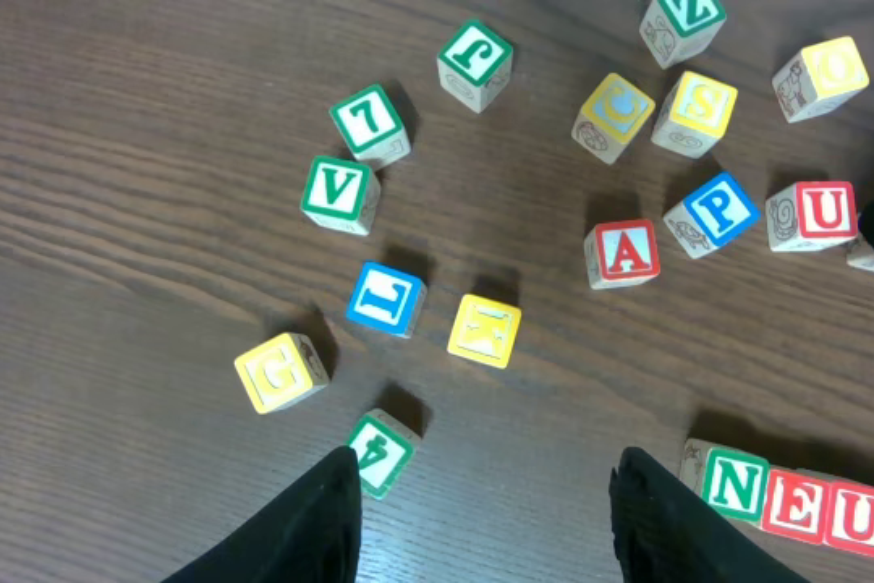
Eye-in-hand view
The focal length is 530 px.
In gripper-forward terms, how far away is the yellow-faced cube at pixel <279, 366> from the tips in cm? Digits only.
14.1
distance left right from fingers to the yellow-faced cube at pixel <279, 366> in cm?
9.8 to the left
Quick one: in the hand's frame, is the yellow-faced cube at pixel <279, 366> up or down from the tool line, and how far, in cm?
7.2 down
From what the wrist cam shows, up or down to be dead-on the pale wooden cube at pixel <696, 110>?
up
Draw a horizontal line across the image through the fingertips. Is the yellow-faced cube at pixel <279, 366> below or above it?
above
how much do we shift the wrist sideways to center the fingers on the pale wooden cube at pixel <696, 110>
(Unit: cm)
11.1 to the right
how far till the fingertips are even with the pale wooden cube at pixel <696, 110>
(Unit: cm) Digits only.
21.6
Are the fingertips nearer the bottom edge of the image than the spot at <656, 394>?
yes
